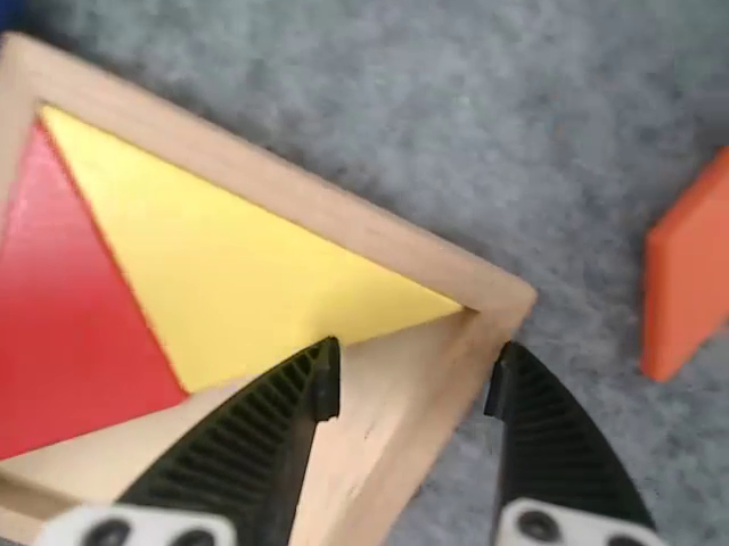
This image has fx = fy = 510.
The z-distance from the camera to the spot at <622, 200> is 13 centimeters.
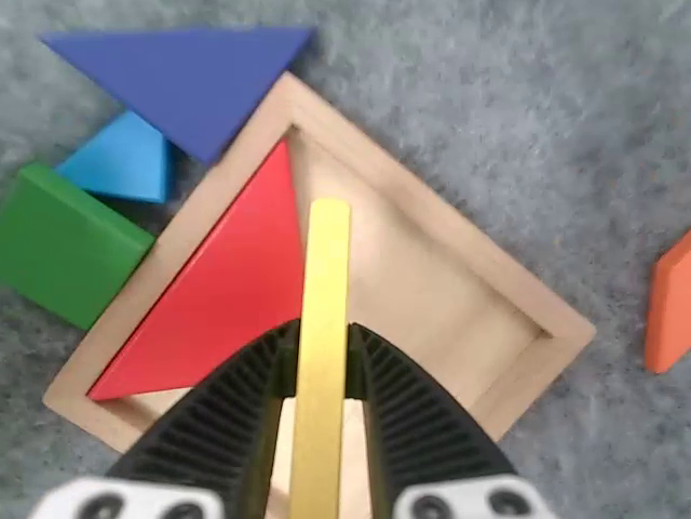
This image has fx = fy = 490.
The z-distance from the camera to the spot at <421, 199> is 16 centimeters.
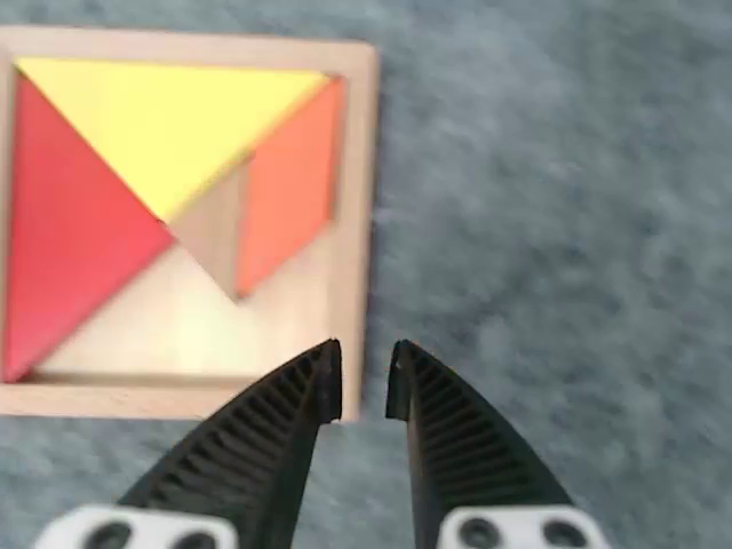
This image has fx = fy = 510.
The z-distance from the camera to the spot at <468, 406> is 11 centimeters.
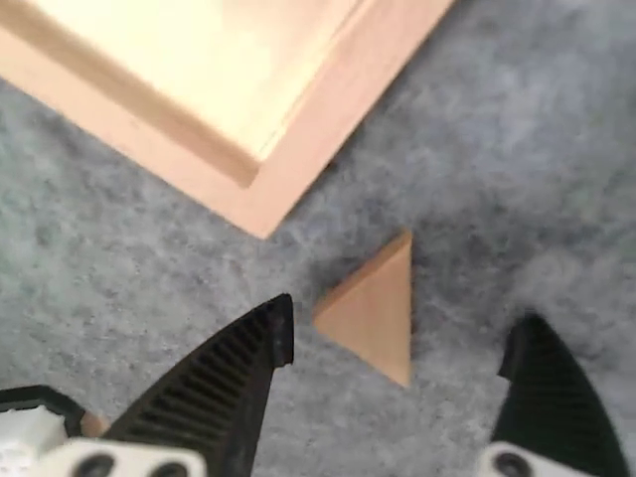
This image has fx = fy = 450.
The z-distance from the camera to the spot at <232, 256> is 12 centimeters.
